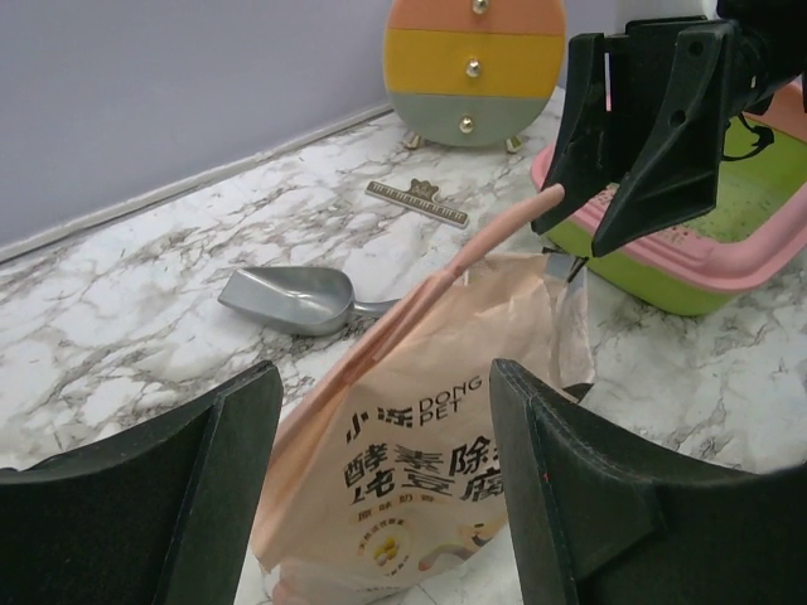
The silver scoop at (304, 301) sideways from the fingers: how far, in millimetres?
102 millimetres left, roughly.
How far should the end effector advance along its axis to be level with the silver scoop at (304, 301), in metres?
Close to 0.268 metres.
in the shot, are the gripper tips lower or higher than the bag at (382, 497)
The gripper tips are higher in the shot.
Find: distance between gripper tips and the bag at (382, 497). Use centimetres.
I'd put it at 11.6 centimetres.
